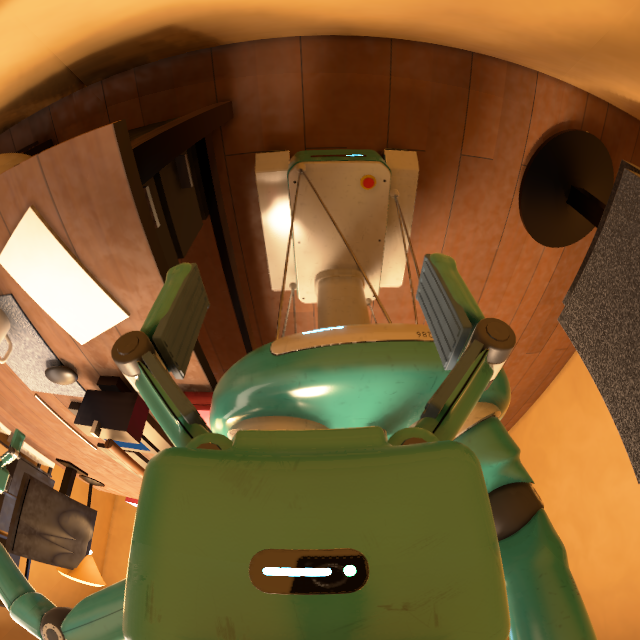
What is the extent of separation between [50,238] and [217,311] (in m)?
1.134

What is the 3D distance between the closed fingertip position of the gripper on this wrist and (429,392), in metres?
0.311

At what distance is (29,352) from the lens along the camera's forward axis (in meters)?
0.530

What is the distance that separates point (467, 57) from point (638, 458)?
4.074 feet

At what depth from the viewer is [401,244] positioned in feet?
3.471

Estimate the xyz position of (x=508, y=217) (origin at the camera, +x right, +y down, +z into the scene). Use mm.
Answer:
(801, -435, 1125)

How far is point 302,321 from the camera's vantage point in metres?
1.529

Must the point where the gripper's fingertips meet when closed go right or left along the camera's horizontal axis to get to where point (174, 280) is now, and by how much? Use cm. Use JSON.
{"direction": "left", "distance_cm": 5.4}

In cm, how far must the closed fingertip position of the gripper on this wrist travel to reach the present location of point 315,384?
25.5

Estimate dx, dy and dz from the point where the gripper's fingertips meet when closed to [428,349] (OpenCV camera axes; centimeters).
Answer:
(13.8, 5.5, 23.9)

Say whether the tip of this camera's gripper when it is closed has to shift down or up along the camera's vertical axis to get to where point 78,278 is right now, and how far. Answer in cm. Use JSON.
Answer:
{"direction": "up", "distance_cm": 4.8}

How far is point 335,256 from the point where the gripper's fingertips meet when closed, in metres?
0.902

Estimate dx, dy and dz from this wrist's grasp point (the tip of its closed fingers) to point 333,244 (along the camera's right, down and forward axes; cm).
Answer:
(4.7, -22.2, 84.8)

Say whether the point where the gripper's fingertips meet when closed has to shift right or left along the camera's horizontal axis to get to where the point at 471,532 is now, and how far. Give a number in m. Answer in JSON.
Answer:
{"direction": "right", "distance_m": 0.030}

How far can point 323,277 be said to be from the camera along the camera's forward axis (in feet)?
3.394

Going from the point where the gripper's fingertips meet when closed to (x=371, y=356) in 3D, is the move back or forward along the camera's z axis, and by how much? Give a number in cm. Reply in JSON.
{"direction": "forward", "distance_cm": 23.1}

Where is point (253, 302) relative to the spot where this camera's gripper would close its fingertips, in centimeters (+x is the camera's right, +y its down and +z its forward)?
(-30.4, -6.3, 129.9)

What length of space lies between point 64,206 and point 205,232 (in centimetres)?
87.5

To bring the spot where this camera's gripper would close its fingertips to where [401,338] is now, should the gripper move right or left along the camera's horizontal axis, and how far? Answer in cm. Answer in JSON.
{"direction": "right", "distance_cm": 10.5}

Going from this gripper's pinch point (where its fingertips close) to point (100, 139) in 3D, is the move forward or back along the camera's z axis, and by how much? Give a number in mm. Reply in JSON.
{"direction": "forward", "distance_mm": 131}
